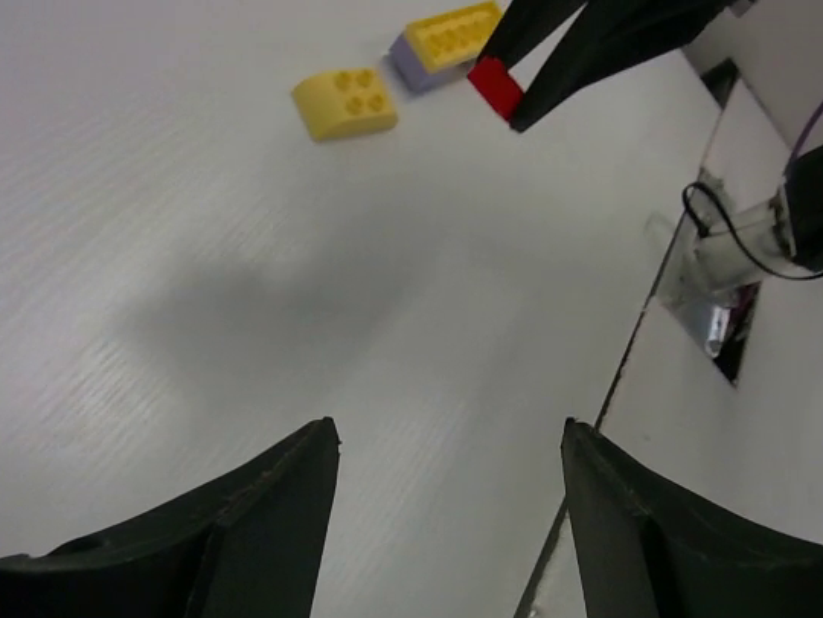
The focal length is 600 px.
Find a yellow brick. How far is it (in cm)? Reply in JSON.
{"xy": [340, 101], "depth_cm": 34.9}
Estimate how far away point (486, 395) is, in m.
0.376
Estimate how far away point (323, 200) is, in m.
0.341
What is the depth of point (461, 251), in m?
0.391
